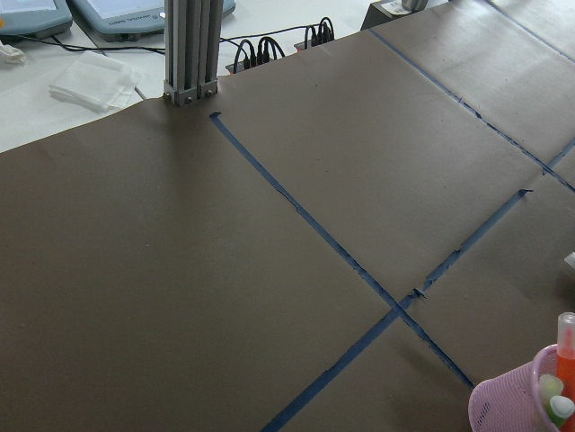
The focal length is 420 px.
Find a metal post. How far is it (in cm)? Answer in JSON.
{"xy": [192, 20], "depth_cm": 46.7}
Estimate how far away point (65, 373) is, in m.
0.349
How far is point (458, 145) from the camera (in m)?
0.643
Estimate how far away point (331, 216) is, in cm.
50.8
